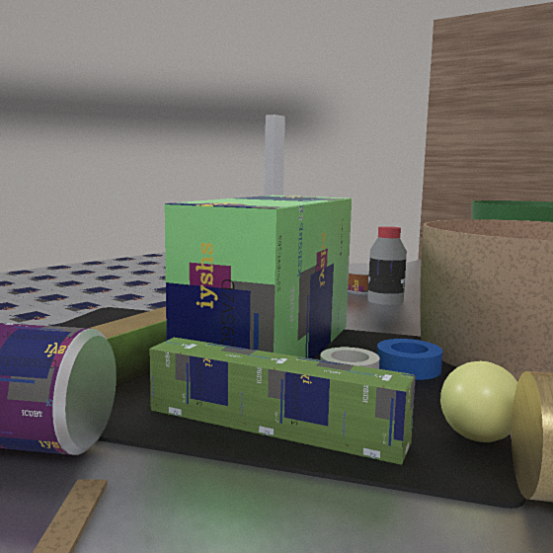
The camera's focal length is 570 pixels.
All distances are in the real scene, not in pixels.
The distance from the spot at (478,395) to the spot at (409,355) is 13.5cm.
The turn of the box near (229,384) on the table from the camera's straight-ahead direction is 67°.
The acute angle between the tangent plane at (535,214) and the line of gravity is 6°.
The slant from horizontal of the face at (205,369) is 90°.
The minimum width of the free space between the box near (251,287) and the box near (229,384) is 2.4cm.
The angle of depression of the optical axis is 10°.
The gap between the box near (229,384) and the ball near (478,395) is 2.3cm.
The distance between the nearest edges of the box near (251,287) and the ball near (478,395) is 12.1cm.
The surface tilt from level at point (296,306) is 90°.
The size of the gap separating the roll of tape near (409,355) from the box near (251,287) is 5.6cm.
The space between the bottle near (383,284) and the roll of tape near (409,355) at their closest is 23.7cm.
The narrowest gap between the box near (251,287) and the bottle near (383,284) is 14.9cm.
